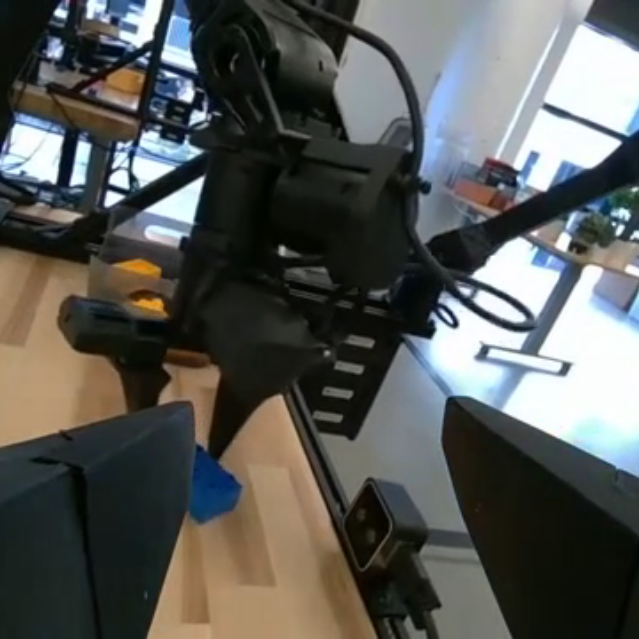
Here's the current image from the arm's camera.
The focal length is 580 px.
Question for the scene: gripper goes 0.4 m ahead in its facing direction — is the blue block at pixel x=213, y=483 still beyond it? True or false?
false

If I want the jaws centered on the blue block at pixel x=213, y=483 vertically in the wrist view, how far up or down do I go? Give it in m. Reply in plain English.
Aligning the fingers with the blue block at pixel x=213, y=483, as seen in the wrist camera, takes a vertical move of 0.175 m down.

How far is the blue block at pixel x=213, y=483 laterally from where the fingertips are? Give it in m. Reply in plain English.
To be in line with the blue block at pixel x=213, y=483, the fingertips should slide 0.046 m to the left.

